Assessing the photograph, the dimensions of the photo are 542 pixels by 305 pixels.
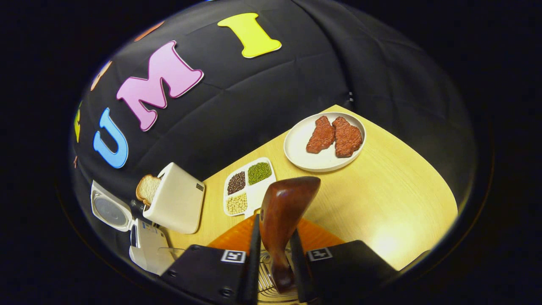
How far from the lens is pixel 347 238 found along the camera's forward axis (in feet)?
0.486

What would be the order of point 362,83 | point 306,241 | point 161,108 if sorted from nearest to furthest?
1. point 306,241
2. point 161,108
3. point 362,83

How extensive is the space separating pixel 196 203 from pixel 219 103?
0.387 m

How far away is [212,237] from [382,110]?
2.905 feet

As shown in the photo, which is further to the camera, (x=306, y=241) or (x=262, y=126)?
(x=262, y=126)

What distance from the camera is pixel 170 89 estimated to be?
32.6 centimetres

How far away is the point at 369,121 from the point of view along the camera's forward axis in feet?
0.914

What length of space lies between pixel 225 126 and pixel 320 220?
0.468 m

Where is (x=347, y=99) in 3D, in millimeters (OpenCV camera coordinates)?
(417, -356, 608)

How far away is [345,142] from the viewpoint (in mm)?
258

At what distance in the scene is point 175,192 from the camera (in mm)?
298

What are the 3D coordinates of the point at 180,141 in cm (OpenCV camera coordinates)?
(-36.4, -6.7, 45.2)

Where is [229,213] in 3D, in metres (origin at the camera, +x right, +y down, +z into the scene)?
(-0.101, 0.155, 0.285)

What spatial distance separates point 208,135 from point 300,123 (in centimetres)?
34.7

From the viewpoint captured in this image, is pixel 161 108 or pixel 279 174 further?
pixel 161 108

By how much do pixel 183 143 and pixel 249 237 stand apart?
0.517 meters

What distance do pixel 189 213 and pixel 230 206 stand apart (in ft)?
0.445

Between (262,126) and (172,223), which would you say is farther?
(262,126)

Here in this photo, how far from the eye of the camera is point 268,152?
39.8cm

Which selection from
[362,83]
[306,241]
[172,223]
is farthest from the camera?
[362,83]

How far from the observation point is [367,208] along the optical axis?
166 mm

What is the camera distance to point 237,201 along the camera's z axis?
0.299 meters

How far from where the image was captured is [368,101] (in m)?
0.516
